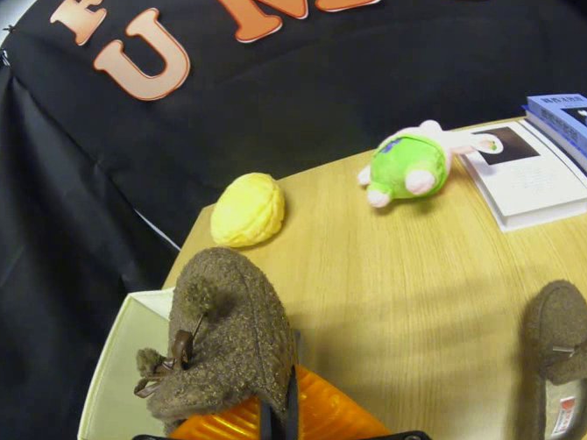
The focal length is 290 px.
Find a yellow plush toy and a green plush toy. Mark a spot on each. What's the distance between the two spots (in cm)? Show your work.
Yellow plush toy: at (247, 216), depth ≈ 51.8 cm
Green plush toy: at (406, 170), depth ≈ 36.0 cm
Difference in the image plane ≈ 24.3 cm
Depth difference = 51.8 − 36.0 = 15.8 cm
Straight-line distance = √(difference in the image plane² + depth difference²) = √(24.3² + 15.8²) = 29.0 cm
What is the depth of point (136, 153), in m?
0.827
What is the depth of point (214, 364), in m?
0.112
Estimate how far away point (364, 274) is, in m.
0.398
